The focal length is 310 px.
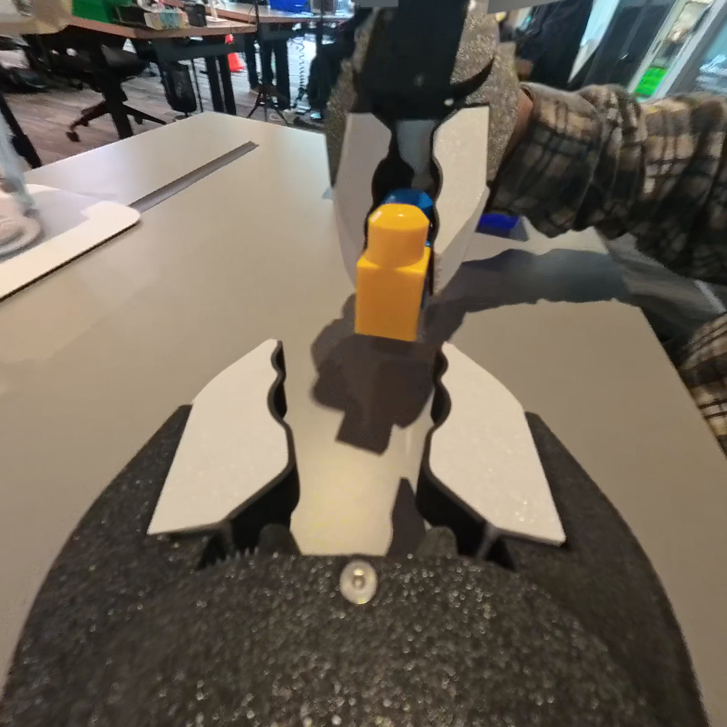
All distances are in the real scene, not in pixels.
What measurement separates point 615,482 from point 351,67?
0.30 m

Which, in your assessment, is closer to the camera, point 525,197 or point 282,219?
point 525,197

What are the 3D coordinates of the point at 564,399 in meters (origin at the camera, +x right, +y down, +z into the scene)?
(0.162, 0.029, 0.252)

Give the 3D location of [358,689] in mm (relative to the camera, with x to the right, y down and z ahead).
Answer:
(-1, 41, 39)

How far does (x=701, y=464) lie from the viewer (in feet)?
0.74

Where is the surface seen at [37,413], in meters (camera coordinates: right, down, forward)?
(-0.200, 0.031, 0.192)

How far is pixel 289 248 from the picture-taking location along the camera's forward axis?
351mm

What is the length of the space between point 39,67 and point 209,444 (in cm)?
476.3

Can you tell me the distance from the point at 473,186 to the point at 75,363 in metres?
0.28

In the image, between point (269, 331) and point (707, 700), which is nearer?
point (707, 700)

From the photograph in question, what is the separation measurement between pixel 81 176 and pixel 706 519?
0.70m

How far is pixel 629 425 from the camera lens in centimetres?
24.2

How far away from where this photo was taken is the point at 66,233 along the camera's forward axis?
0.31 meters

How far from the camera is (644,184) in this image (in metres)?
0.27

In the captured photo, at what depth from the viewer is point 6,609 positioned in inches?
5.23

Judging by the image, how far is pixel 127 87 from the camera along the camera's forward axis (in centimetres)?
345.4

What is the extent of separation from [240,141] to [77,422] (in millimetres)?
579

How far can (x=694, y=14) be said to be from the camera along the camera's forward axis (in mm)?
3070

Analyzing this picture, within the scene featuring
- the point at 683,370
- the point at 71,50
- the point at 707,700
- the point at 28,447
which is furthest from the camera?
the point at 71,50

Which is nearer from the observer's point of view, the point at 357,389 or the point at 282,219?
the point at 357,389

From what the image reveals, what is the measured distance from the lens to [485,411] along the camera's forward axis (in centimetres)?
9.0

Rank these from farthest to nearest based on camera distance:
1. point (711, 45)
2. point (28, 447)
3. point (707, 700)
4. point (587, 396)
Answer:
point (711, 45)
point (587, 396)
point (28, 447)
point (707, 700)

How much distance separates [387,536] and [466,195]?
0.597 ft
